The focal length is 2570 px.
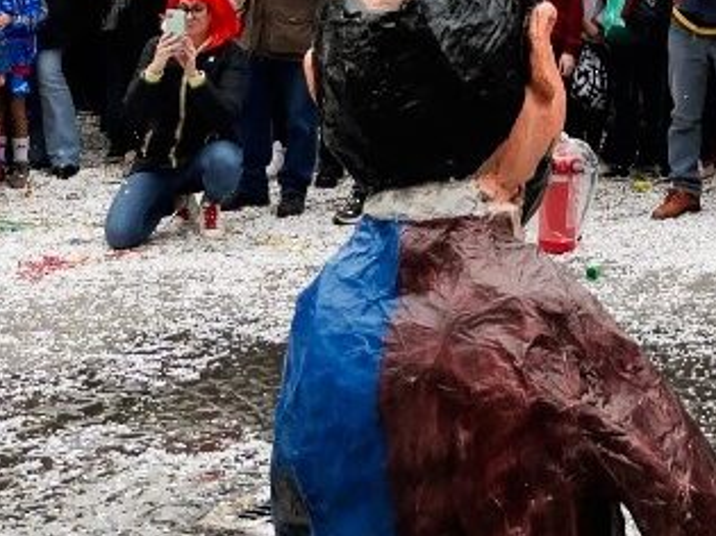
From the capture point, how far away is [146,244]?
11088 mm

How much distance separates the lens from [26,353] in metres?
9.31

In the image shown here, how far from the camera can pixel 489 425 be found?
4825 millimetres

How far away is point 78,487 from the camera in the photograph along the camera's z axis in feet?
25.1

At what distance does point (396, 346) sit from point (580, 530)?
503 millimetres

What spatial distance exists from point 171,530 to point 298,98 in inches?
186

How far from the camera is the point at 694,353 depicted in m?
9.01

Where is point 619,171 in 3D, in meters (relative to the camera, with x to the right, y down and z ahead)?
(1.27, -0.47, 12.52)

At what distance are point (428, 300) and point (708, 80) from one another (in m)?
7.13

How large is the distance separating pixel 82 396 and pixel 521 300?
4010 mm

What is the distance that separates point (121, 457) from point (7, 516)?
0.61 m

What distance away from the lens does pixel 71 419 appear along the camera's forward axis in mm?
8396

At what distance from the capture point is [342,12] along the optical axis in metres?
5.10

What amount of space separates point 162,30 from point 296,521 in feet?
21.4

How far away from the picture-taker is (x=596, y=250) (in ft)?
35.3

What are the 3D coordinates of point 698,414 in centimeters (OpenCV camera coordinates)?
(109, 47, 821)

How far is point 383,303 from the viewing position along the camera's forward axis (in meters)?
4.97

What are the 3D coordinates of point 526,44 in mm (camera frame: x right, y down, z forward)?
(332, -444, 5098)
